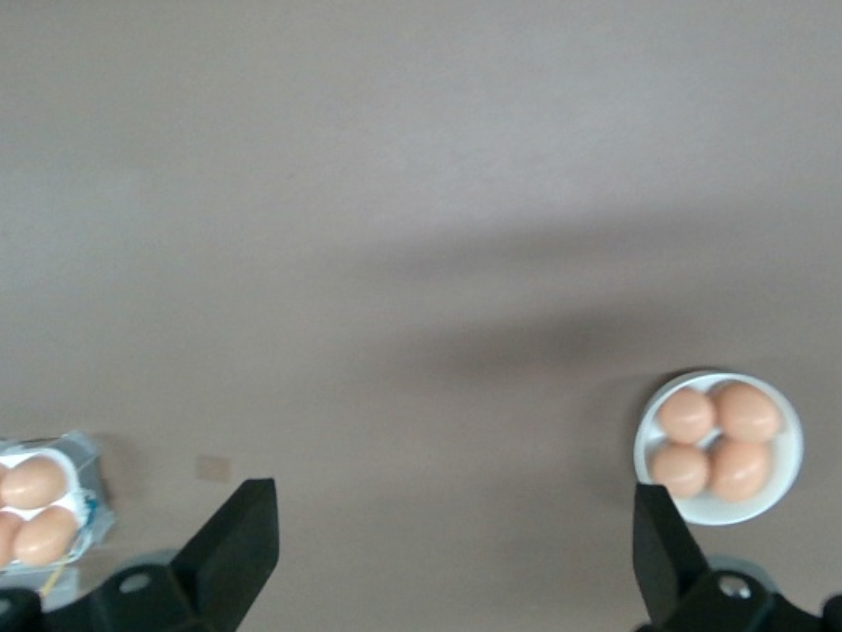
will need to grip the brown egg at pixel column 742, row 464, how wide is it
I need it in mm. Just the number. 42
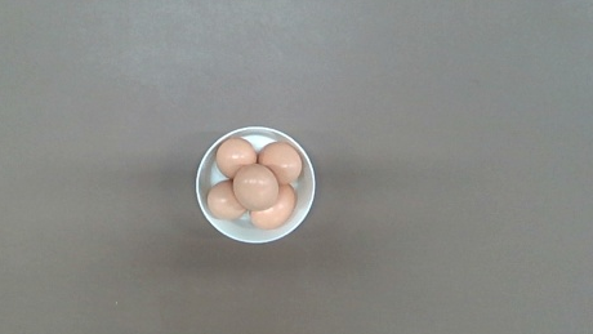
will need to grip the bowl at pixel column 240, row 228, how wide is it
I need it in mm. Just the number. 121
